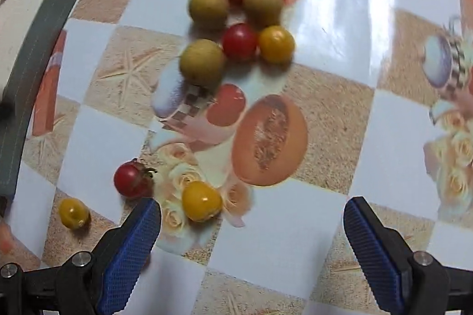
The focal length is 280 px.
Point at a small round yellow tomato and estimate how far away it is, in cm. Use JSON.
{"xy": [201, 198], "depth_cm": 14.3}
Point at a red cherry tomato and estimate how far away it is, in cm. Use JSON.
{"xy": [239, 38], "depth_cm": 15.3}
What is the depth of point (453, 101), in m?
0.149
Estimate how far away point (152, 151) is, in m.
0.166
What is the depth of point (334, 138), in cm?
15.5
